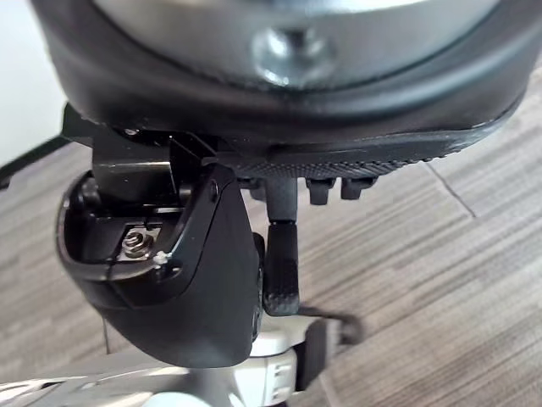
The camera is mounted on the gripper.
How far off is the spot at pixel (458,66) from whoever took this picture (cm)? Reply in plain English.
Relative to the camera, the spot at pixel (458,66) sits at a depth of 4.0 centimeters.
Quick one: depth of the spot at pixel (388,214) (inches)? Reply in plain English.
The depth of the spot at pixel (388,214) is 22.4 inches.
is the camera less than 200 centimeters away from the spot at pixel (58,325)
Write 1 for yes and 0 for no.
1
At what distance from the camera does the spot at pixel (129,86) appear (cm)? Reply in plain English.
The spot at pixel (129,86) sits 4.2 centimeters from the camera.
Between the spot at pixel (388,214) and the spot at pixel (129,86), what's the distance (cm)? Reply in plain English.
The spot at pixel (129,86) lies at a distance from the spot at pixel (388,214) of about 59.6 centimeters.
